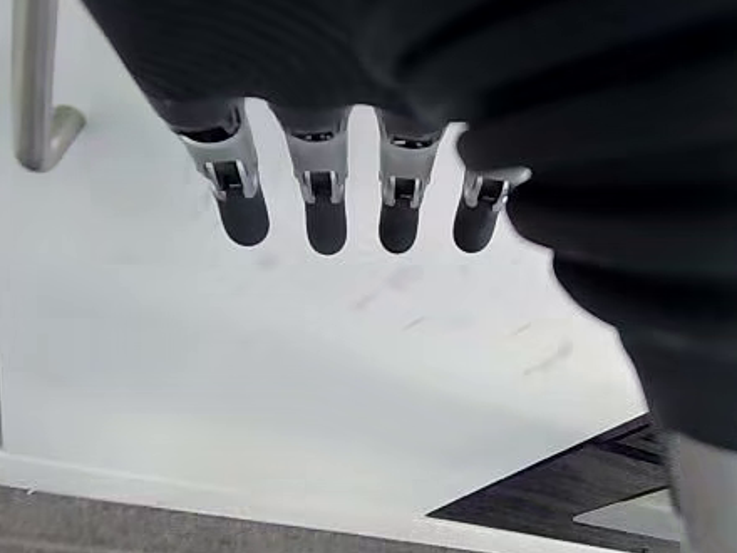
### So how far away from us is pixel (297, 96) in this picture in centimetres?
approximately 9.4 cm

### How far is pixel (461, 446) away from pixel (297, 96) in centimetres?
approximately 48.2 cm

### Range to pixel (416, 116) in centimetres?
approximately 8.0 cm

